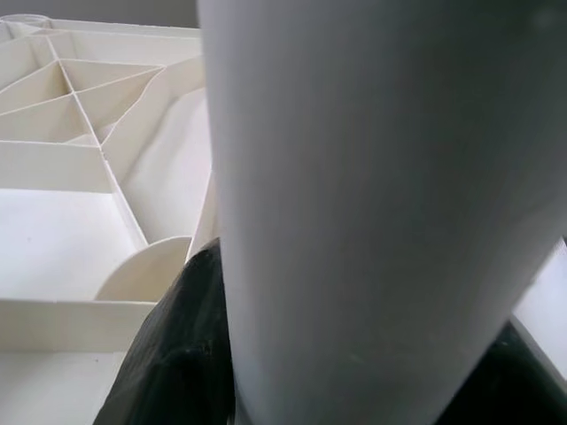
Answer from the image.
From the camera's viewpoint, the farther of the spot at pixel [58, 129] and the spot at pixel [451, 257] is the spot at pixel [58, 129].
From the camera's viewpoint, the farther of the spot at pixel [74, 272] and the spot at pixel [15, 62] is the spot at pixel [15, 62].
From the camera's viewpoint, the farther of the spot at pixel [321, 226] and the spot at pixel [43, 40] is the spot at pixel [43, 40].
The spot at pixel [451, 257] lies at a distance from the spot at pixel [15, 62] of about 44.2 centimeters.
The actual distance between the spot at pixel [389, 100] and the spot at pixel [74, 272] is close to 16.2 centimeters.
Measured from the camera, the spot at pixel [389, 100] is 4.1 centimeters away.
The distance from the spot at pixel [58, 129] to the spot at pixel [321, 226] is 28.3 centimeters.
